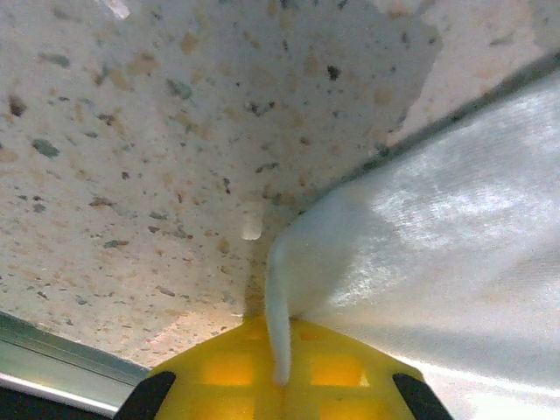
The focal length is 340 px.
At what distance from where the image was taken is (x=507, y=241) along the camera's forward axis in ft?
0.22

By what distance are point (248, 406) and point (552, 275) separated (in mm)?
71

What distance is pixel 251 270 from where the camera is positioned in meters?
0.08

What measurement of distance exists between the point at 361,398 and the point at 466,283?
3.7 centimetres

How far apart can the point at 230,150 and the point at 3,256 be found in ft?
0.19

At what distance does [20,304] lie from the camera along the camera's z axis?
86mm

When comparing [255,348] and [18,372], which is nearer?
[255,348]

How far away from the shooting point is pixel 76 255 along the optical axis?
0.07 m

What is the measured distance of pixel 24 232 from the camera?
2.69 inches

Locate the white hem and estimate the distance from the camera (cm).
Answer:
[282, 325], 7.8 cm

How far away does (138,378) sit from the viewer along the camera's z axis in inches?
4.75

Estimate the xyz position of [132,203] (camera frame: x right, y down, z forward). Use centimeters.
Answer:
(-2.7, -0.1, 6.2)

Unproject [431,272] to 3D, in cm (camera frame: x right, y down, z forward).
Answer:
(3.3, 1.4, 7.3)

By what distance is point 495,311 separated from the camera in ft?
0.28

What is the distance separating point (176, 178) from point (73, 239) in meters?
0.03

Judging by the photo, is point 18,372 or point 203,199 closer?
point 203,199

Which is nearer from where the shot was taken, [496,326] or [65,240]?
[65,240]

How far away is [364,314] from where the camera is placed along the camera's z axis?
3.31 inches
